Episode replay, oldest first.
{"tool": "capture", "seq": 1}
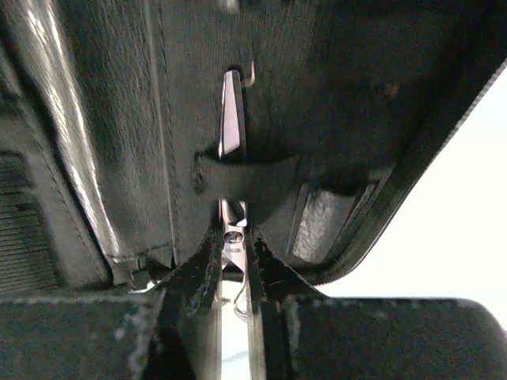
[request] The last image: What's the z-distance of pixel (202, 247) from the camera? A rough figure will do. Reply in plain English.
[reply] I'd estimate 4 inches.
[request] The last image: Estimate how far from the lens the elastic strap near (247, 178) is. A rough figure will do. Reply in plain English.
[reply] 5 inches from the camera.
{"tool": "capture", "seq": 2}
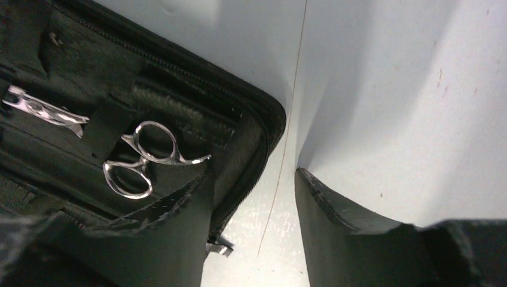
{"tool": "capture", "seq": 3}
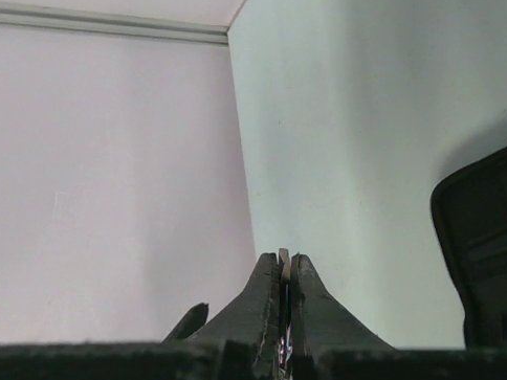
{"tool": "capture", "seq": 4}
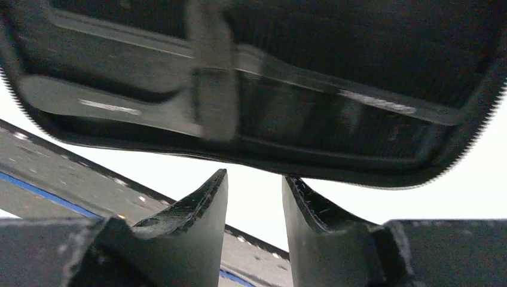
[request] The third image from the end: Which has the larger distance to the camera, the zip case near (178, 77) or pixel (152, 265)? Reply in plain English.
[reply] The zip case near (178, 77) is deeper.
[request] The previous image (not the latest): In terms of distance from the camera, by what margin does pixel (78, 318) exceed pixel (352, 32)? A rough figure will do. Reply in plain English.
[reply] 10 inches behind.
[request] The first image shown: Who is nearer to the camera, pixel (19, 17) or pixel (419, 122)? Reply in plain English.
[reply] Pixel (19, 17) is nearer.
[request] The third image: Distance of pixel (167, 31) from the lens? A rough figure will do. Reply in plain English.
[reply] It's roughly 36 inches from the lens.
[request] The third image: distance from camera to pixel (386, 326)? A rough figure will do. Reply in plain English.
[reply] About 19 inches.
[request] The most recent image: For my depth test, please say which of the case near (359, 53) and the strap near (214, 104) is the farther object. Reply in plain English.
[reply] Farther: the strap
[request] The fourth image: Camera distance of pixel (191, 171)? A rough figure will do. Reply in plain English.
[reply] The depth is 7 inches.
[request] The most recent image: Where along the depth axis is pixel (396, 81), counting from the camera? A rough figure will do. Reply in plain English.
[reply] About 4 inches.
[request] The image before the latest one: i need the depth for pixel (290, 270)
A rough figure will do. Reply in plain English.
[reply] 5 inches or so.
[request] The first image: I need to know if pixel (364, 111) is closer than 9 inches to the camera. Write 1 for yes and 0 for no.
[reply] 1
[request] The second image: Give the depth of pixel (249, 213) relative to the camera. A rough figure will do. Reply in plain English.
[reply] 7 inches.
